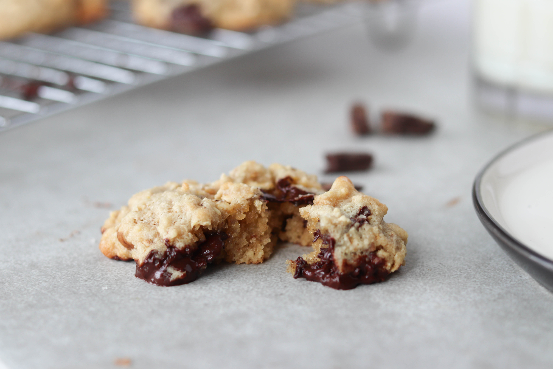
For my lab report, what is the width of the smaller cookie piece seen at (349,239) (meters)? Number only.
0.027

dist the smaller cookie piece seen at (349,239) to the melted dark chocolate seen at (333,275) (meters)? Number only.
0.010

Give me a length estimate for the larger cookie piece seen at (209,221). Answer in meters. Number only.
0.061

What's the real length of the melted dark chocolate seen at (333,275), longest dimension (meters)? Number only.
0.023

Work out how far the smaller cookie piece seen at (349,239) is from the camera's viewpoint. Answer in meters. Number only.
0.214

